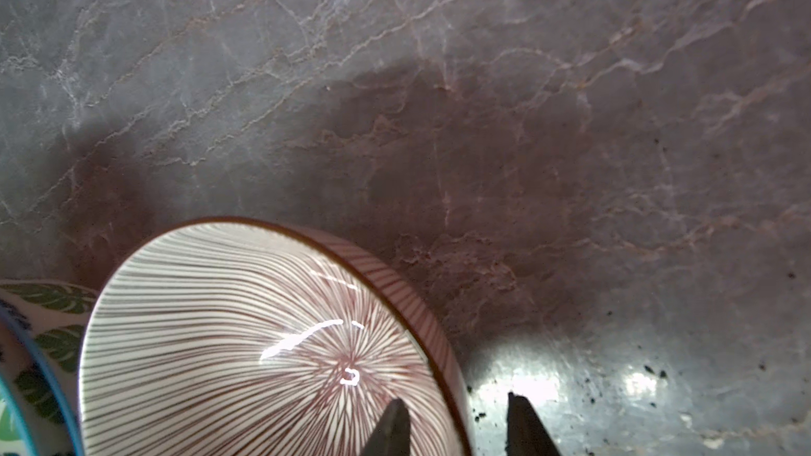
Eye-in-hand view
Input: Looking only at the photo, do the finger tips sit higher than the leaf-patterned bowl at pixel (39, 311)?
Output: no
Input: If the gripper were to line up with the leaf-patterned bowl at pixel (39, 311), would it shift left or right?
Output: left
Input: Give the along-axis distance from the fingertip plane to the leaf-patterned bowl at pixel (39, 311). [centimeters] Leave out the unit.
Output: 3
